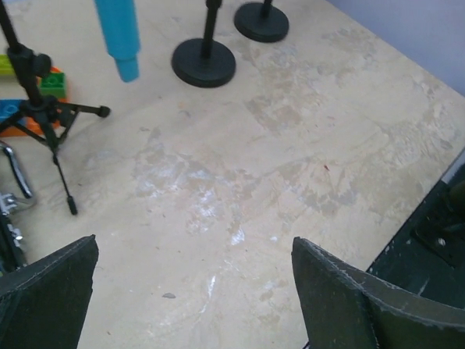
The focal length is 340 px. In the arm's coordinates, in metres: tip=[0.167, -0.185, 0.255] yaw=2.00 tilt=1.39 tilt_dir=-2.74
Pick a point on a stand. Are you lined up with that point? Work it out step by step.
Stand: at (43, 108)
Spot straight below the gripper: (170, 330)
Error right in the picture ≈ -0.154 m
Error up in the picture ≈ 0.204 m
Picture right, in the arm's axes = (cos(yaw), sin(yaw)) = (cos(2.00), sin(2.00)) = (-0.416, 0.909)
Picture up, in the arm's axes = (-sin(yaw), cos(yaw)) = (-0.909, -0.416)
Move = error right × picture right + error up × picture up = -0.154 × (-0.416, 0.909) + 0.204 × (-0.909, -0.416) = (-0.121, -0.225) m
New position = tip + move = (0.167, -0.185) + (-0.121, -0.225) = (0.046, -0.410) m
Distance to move = √((-0.121)² + (-0.225)²) = 0.255 m
Lined up (within 0.02 m)? 0.255 ≥ 0.02, so no
